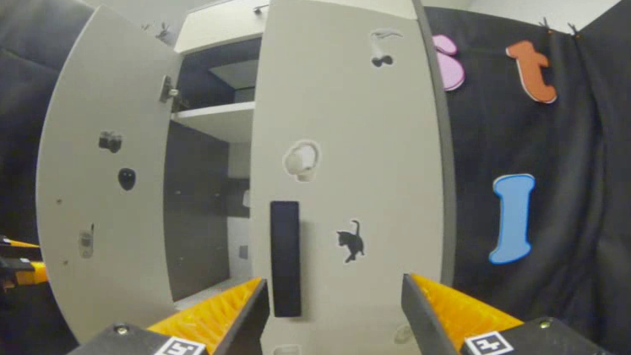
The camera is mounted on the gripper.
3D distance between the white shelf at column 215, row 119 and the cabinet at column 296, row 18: 307 millimetres
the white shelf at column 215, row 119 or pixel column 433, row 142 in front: pixel column 433, row 142
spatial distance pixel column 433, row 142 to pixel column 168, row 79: 539 millimetres
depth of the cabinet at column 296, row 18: 335 millimetres
